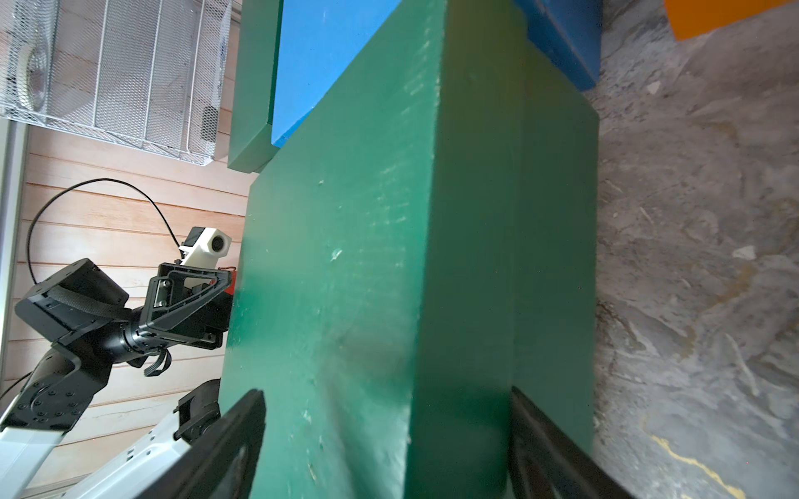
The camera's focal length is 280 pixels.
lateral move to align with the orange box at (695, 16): Right: 138 mm
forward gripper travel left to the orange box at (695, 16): 94 mm
